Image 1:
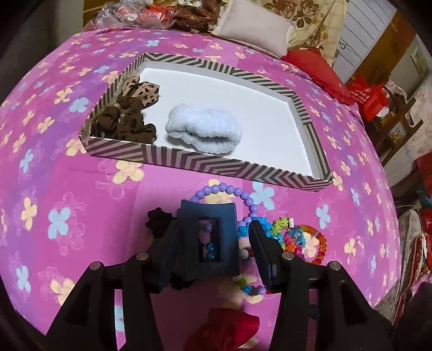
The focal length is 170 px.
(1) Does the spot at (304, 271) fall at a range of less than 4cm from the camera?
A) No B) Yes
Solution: A) No
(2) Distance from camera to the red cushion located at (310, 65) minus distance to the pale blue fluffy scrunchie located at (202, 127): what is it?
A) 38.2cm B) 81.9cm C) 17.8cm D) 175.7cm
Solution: A) 38.2cm
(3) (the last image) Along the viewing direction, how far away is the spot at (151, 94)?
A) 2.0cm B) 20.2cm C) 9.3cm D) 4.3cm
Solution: B) 20.2cm
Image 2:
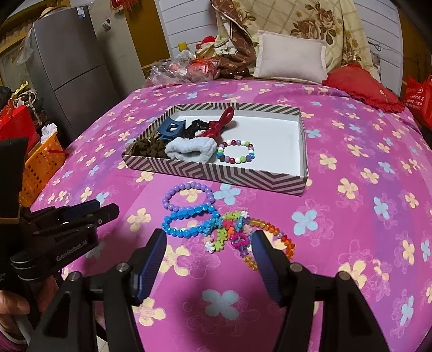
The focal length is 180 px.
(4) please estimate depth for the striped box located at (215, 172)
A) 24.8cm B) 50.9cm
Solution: A) 24.8cm
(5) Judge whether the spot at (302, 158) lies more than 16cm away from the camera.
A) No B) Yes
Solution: B) Yes
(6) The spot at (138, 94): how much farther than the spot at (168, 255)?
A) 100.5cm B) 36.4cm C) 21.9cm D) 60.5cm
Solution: D) 60.5cm
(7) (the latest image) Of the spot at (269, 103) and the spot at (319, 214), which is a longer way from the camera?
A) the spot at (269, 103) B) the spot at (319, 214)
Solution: A) the spot at (269, 103)
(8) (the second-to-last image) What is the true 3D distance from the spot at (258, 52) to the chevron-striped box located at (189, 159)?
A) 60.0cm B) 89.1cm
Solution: A) 60.0cm
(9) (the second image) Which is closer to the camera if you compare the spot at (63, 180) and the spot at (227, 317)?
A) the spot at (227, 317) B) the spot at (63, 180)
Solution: A) the spot at (227, 317)
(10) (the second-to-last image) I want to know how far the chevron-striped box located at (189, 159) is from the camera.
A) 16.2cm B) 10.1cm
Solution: A) 16.2cm
